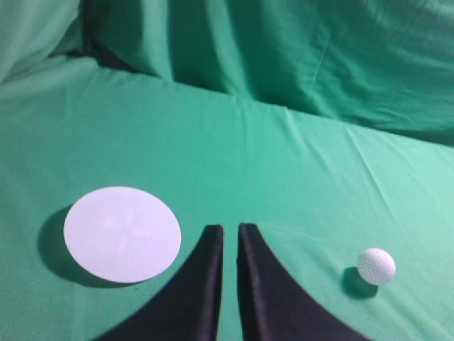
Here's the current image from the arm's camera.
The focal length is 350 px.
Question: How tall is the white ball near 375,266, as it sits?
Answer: approx. 4.0 cm

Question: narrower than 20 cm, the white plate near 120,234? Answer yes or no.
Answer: yes

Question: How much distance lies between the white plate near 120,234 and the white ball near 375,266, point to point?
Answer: approx. 27.6 cm

